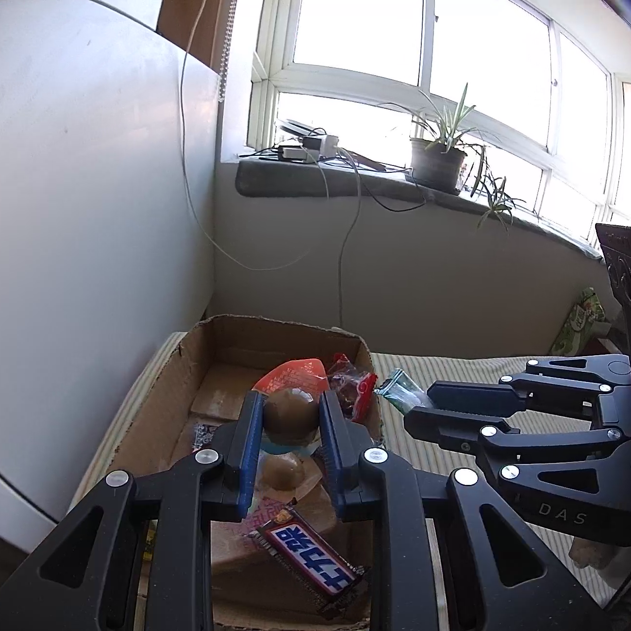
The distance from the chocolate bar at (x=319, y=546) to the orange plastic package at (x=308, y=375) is 0.099 meters.
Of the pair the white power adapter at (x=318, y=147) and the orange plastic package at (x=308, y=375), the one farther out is the white power adapter.
